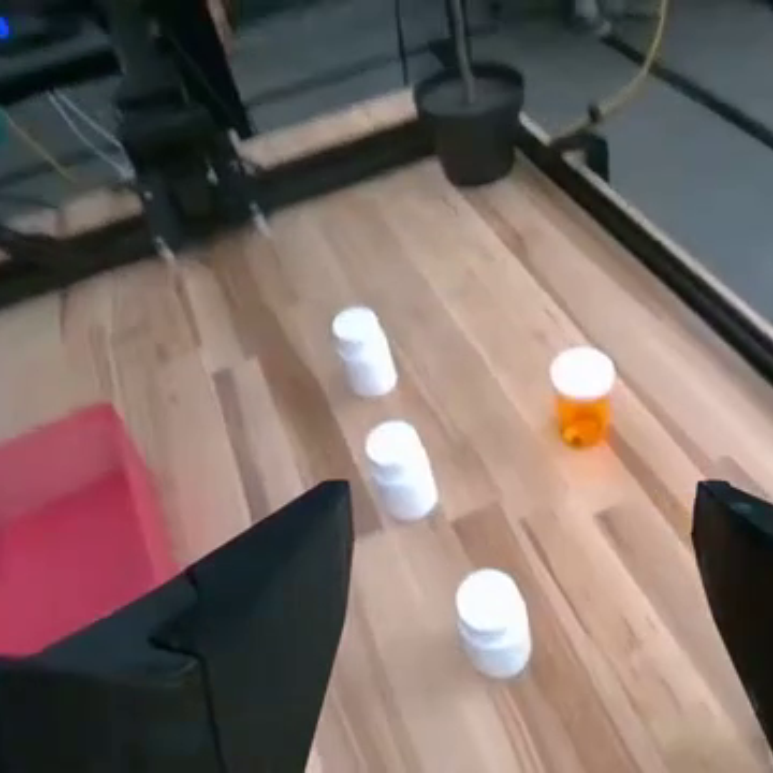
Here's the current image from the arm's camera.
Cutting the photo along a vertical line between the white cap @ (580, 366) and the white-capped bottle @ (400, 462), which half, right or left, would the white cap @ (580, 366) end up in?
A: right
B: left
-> A: right
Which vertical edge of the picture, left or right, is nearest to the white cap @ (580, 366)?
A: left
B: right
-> B: right
